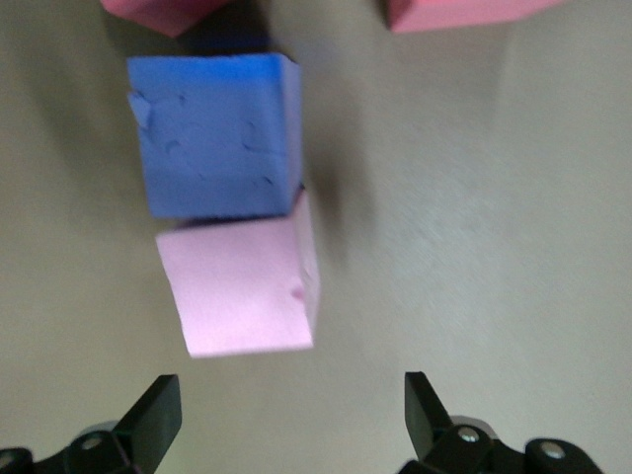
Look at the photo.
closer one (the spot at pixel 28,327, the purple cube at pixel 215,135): the purple cube at pixel 215,135
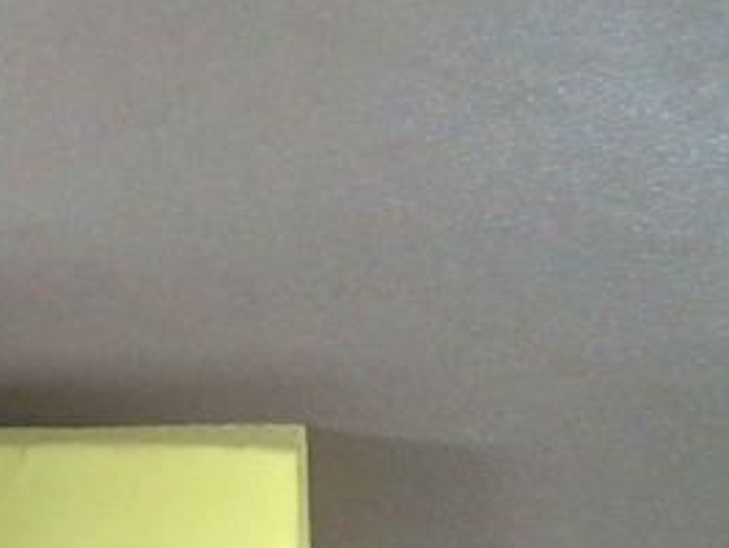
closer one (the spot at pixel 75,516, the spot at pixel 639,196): the spot at pixel 75,516
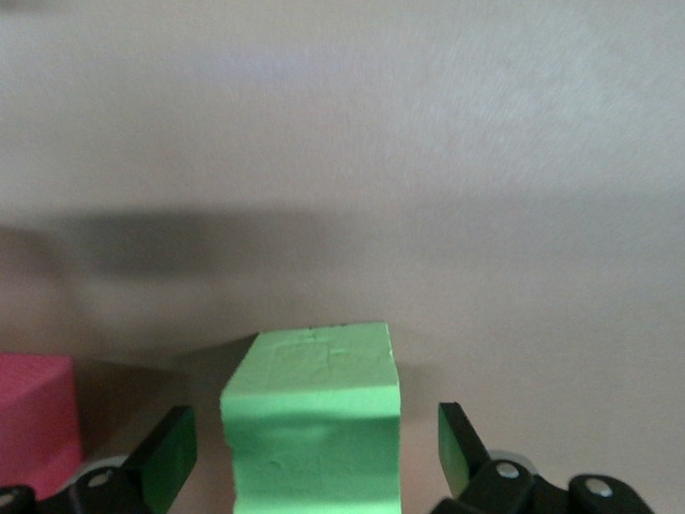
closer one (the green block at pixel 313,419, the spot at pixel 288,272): the green block at pixel 313,419
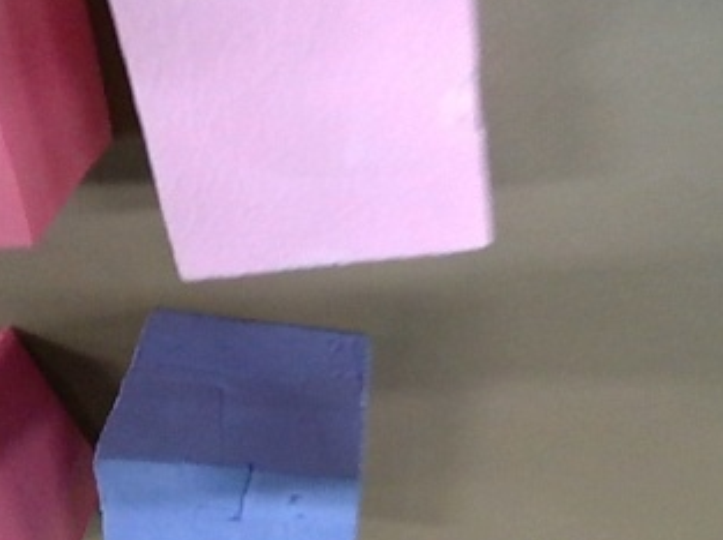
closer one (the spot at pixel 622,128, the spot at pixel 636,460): the spot at pixel 622,128
